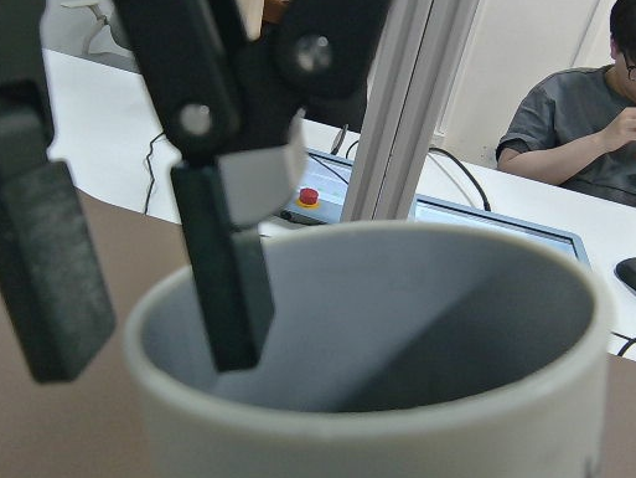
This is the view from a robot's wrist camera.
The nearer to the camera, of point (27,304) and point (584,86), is point (27,304).
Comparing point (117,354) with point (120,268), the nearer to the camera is point (117,354).
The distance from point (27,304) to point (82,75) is 1277 mm.
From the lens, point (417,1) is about 439 mm away.
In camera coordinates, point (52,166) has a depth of 112 mm.
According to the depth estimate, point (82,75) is 1241 mm from the camera.
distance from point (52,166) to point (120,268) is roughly 464 mm
